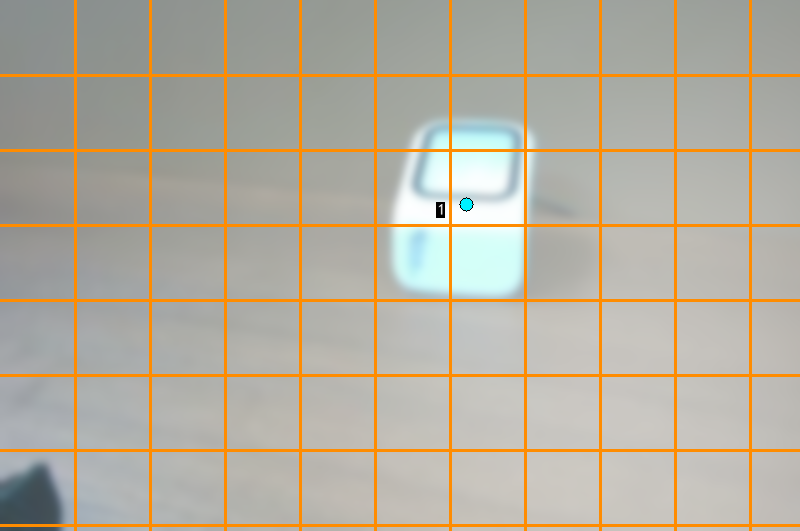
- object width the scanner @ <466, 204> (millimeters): 90
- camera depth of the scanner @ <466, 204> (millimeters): 516
